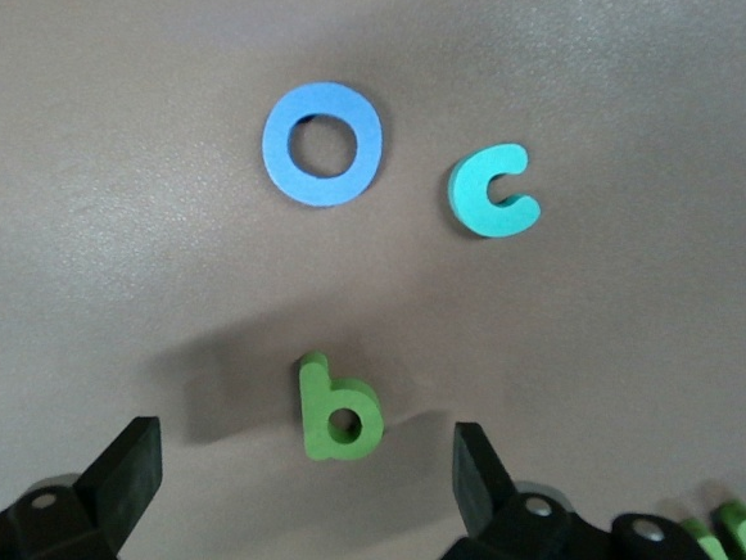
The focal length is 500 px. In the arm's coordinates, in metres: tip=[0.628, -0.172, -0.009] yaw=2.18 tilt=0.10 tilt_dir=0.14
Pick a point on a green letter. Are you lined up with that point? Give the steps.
Green letter: at (325, 396)
Where the gripper would land: (307, 445)
Gap right in the image ≈ 0.007 m
Gap up in the image ≈ 0.023 m
Image right, in the arm's axes = (cos(yaw), sin(yaw)) = (cos(2.18), sin(2.18)) = (-0.572, 0.820)
Image up, in the arm's axes = (-sin(yaw), cos(yaw)) = (-0.820, -0.572)
Move = gap right * image right + gap up * image up = 0.007 * (-0.572, 0.820) + 0.023 * (-0.820, -0.572) = (-0.023, -0.007) m
Target = tip + move = (0.628, -0.172) + (-0.023, -0.007) = (0.605, -0.179) m
Distance to move = sqrt((-0.023)^2 + (-0.007)^2) = 0.024 m
Lined up (within 0.02 m)? 0.024 >= 0.02, so no
